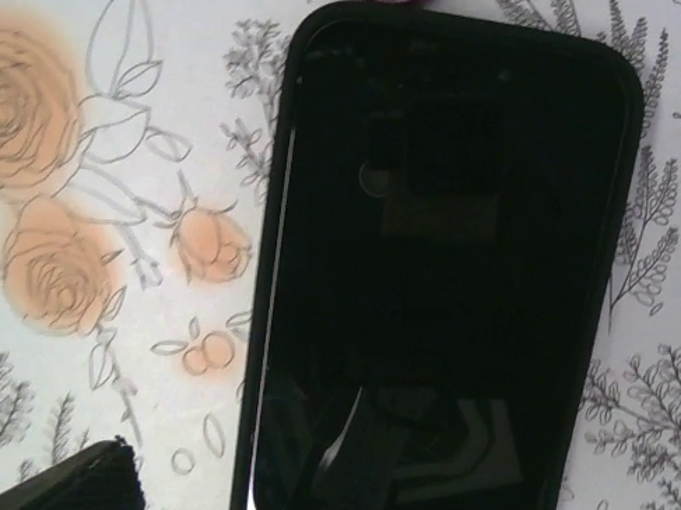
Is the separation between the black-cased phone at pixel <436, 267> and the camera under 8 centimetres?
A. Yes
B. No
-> B
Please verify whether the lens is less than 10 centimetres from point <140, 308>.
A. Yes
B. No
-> B
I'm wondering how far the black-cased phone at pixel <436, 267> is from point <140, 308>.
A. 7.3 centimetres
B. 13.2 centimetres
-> A
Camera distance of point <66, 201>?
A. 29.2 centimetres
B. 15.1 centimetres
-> B
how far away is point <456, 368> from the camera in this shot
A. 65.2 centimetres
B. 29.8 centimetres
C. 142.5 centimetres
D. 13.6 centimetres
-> D
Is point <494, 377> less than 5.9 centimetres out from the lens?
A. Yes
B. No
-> B
